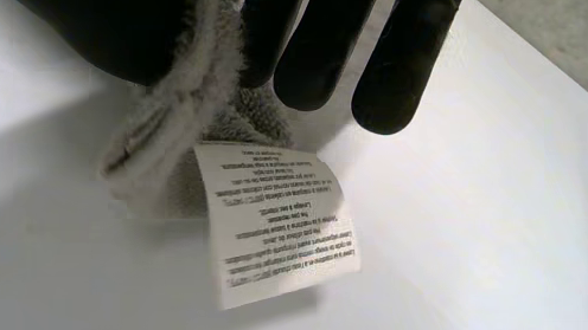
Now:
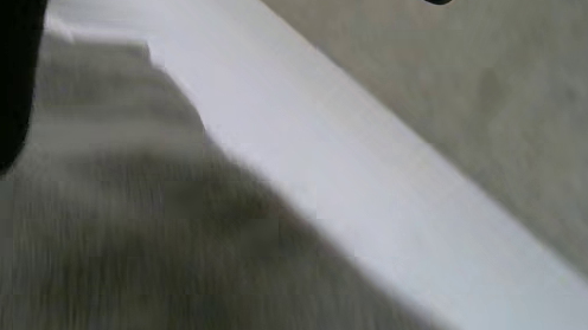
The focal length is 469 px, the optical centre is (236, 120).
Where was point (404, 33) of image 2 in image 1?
out of view
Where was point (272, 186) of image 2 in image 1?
out of view
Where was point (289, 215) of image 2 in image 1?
out of view
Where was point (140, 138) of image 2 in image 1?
out of view
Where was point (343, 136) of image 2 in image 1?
out of view
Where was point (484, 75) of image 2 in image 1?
out of view
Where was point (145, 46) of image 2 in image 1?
out of view
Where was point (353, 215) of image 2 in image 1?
out of view
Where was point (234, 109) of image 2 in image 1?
out of view
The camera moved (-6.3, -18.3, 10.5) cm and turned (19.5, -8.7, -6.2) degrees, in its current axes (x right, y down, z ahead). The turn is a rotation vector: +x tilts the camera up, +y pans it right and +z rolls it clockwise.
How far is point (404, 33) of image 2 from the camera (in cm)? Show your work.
In image 1: out of view, so can't triangulate
Depth ≈ 65.9 cm
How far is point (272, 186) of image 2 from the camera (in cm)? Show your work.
In image 1: out of view, so can't triangulate
Depth ≈ 34.3 cm
